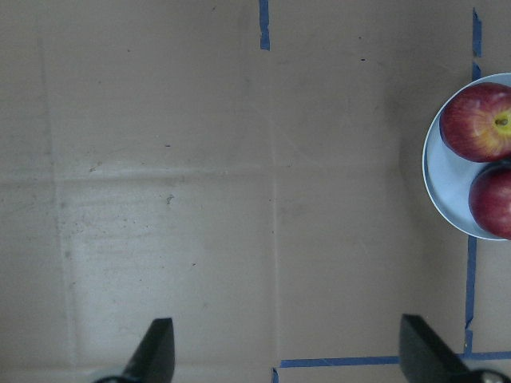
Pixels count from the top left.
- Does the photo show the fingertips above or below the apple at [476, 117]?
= below
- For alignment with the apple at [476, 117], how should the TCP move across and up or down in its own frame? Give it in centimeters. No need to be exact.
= right: 20; up: 11
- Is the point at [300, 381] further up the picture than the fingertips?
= no
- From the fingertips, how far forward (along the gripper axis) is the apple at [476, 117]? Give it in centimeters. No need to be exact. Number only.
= 20
